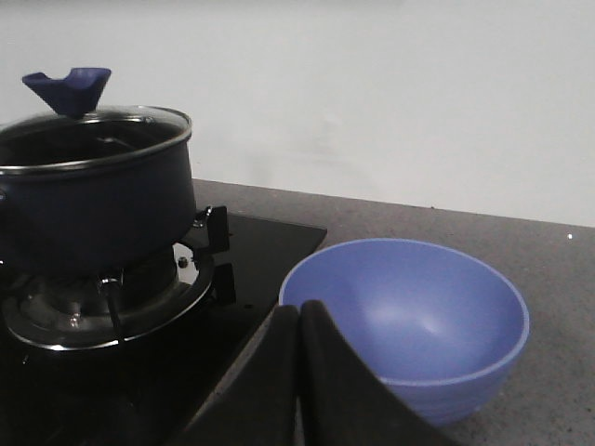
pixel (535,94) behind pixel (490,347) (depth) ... 200 mm
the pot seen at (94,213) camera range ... 311 mm
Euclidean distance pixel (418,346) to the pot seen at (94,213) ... 248 mm
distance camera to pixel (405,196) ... 583 mm
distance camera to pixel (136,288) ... 376 mm
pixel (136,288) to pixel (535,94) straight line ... 442 mm
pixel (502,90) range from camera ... 496 mm
